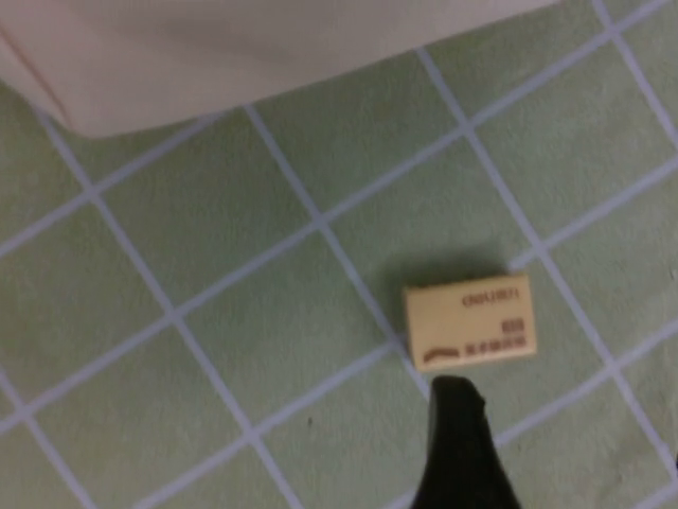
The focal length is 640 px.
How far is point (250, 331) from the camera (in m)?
0.194
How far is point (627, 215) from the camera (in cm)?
19.5
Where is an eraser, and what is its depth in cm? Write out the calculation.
Position in the image: (468, 321)
Edges: (408, 332), (534, 315)
Span in pixels = √((534 − 408)² + (332 − 315)²) = 127 px
True span ≈ 3.7 cm
Distance = focal length × true span / span in pixels = 640 × 3.7 / 127 = 18.6 cm
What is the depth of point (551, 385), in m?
0.197
